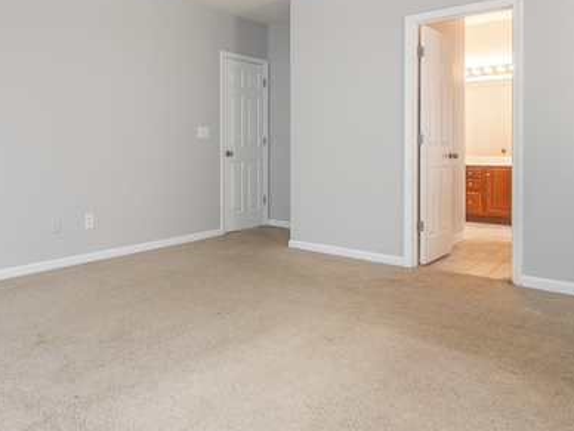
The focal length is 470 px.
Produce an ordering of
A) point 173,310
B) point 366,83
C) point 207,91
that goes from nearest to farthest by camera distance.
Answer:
point 173,310 → point 366,83 → point 207,91

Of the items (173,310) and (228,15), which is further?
(228,15)

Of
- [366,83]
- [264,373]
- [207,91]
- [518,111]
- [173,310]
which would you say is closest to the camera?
[264,373]

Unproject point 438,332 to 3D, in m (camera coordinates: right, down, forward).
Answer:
(0.83, 0.64, 2.74)

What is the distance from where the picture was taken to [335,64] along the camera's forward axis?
4.43 meters

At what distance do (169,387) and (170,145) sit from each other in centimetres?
330

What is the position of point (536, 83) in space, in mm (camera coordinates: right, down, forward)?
(1809, -975, 3465)

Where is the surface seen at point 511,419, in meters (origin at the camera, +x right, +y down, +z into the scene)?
(0.83, 0.75, 1.90)

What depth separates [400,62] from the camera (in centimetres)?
407

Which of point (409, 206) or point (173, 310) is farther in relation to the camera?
point (409, 206)

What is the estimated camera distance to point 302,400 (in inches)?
78.0

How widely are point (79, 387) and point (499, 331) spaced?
222 centimetres

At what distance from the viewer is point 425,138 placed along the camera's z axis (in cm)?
417

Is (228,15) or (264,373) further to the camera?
(228,15)

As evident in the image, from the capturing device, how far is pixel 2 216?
141 inches

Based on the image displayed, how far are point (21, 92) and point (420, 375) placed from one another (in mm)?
3532

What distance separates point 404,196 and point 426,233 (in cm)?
42

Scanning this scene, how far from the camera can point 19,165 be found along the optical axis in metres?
3.65

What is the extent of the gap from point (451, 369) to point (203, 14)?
4.47 meters

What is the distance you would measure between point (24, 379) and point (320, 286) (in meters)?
2.07

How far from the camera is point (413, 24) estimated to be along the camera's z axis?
397 cm

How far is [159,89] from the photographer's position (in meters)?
4.70

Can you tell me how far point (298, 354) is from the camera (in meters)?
2.40
